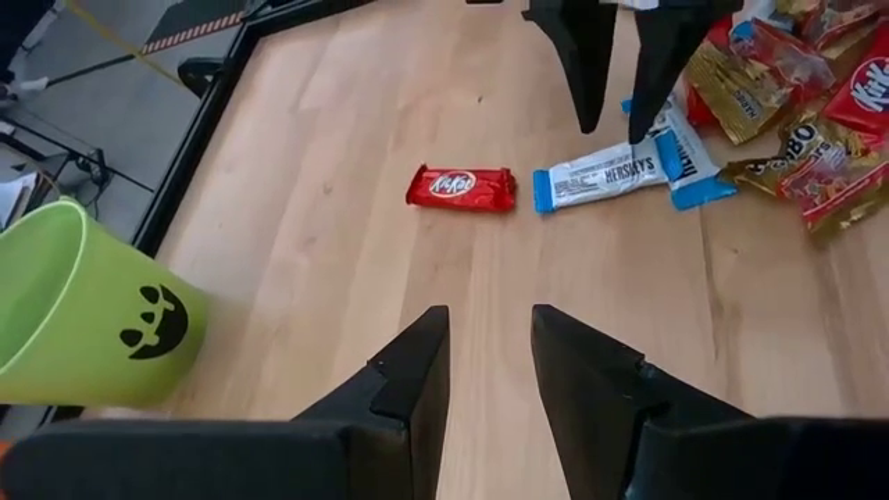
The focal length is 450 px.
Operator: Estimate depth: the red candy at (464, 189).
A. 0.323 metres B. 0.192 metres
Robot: A
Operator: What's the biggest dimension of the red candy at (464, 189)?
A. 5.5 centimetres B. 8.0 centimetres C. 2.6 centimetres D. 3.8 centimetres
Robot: B
